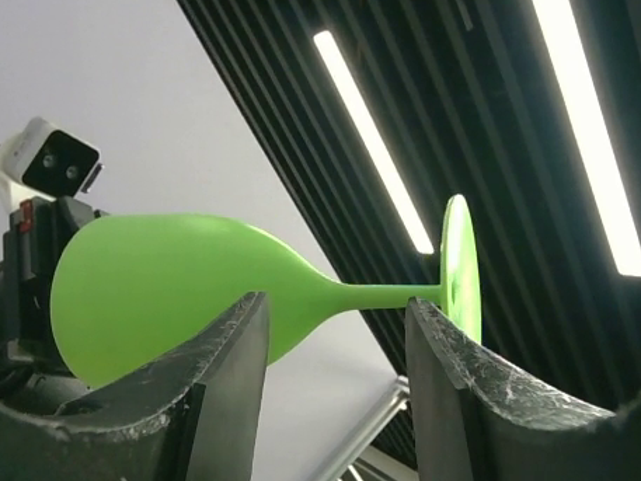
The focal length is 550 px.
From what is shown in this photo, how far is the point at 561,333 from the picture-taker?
9.463 ft

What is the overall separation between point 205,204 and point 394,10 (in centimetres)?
182.5

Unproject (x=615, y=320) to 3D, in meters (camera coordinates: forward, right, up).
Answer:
(2.556, 1.408, -0.382)

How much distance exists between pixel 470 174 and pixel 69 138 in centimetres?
243.0

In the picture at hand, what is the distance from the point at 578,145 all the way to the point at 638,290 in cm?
82.5

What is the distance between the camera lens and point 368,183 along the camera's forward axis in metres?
3.161

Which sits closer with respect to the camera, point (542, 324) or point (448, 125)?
point (448, 125)

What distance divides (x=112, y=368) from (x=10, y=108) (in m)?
0.606

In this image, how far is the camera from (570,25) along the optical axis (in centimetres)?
170.0

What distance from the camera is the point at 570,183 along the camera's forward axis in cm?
225.9

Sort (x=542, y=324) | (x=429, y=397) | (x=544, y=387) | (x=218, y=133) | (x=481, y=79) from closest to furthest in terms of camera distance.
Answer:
(x=544, y=387), (x=429, y=397), (x=218, y=133), (x=481, y=79), (x=542, y=324)

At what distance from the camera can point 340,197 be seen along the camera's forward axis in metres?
3.412

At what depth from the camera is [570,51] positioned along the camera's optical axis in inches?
68.88

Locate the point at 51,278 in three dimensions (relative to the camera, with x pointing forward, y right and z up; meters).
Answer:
(0.301, -0.145, -0.020)

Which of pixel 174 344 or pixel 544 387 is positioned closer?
pixel 544 387

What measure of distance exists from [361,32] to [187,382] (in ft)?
8.629

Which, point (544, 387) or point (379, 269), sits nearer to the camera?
point (544, 387)

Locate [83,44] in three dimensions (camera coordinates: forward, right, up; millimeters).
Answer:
(746, -317, 263)

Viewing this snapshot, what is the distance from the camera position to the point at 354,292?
220 millimetres

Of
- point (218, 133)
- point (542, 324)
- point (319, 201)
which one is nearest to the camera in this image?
point (218, 133)

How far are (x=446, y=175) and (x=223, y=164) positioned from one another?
198.6 centimetres

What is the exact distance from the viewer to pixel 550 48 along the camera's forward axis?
179.0cm

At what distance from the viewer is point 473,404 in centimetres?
7.6
